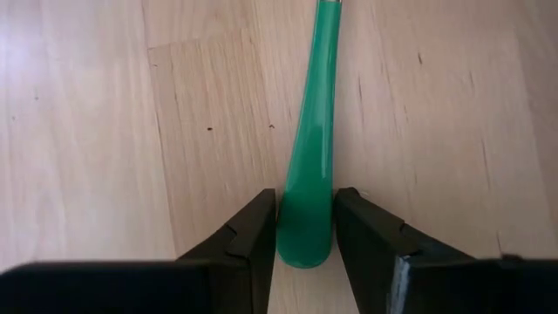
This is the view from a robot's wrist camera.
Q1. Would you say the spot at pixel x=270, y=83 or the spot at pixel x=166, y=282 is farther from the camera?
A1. the spot at pixel x=270, y=83

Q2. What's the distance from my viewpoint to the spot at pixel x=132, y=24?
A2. approximately 11.5 centimetres

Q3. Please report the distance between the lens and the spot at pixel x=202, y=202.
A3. approximately 11.2 centimetres

